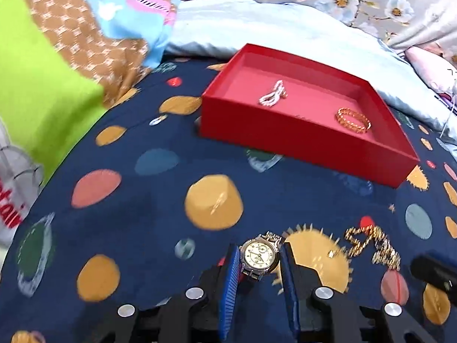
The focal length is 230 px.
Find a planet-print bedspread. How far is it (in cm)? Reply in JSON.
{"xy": [147, 202], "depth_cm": 16.7}
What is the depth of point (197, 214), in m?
0.172
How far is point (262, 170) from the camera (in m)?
0.214
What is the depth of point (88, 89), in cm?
19.3
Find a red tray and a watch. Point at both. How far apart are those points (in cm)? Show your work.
Red tray: pixel (300, 129), depth: about 20.5 cm
Watch: pixel (259, 253), depth: about 12.3 cm
Gap across the image: about 9.9 cm
Depth gap = 20.5 - 12.3 = 8.2 cm
Total distance = sqrt(gap across the image^2 + depth gap^2) = sqrt(9.9^2 + 8.2^2) = 12.9 cm
